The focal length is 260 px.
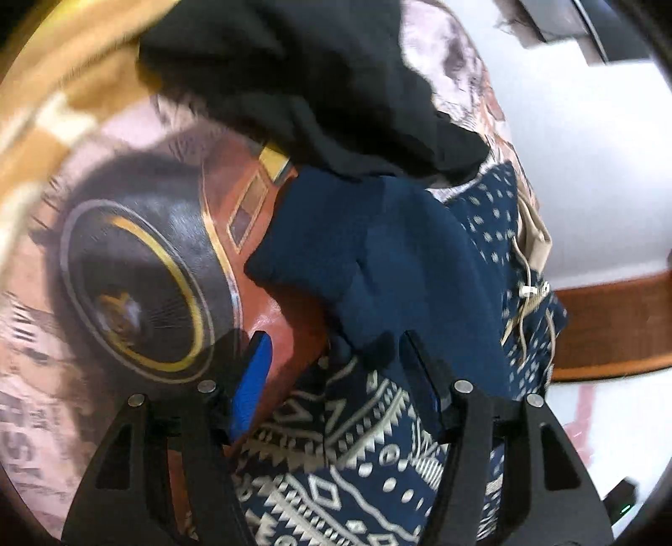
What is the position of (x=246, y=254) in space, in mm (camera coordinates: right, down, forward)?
(-44, -8, 120)

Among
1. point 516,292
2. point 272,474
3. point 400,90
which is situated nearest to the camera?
point 272,474

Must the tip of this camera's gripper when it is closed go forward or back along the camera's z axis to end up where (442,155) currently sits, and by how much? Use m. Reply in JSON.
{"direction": "forward", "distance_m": 0.024}

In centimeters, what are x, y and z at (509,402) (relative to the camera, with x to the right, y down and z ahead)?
(5.9, 4.5, 6.5)

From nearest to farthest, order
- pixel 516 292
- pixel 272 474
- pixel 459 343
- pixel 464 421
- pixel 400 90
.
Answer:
1. pixel 464 421
2. pixel 272 474
3. pixel 400 90
4. pixel 459 343
5. pixel 516 292

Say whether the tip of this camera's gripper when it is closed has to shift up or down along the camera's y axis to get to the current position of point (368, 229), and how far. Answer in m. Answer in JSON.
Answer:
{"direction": "up", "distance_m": 0.056}

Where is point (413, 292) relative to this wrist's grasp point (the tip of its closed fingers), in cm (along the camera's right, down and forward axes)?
(4.3, -2.2, 0.7)

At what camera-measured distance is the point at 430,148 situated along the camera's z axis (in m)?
0.15

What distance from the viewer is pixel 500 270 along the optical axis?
0.19 meters

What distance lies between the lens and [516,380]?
0.21 m

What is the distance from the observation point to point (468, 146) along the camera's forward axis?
15.7 centimetres

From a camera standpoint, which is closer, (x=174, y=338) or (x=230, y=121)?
(x=174, y=338)

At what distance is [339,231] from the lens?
0.416 feet

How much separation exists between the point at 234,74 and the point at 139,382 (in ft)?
0.54

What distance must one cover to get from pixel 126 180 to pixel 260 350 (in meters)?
0.10

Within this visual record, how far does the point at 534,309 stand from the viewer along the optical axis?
213 millimetres

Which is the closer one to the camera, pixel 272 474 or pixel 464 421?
pixel 464 421

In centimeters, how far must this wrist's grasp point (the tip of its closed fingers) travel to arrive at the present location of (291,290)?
3.4

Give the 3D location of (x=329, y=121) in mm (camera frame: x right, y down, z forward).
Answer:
(-4, -88, 134)

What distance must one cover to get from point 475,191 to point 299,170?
0.17m

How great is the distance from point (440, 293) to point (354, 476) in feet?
0.36

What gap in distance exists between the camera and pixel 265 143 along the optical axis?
0.443ft

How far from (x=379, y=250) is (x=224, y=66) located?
0.14m

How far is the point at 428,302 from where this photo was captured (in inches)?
5.56

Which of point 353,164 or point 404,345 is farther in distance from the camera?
point 353,164

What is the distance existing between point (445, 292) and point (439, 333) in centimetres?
2.5

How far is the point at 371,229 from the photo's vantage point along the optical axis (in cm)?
13.2
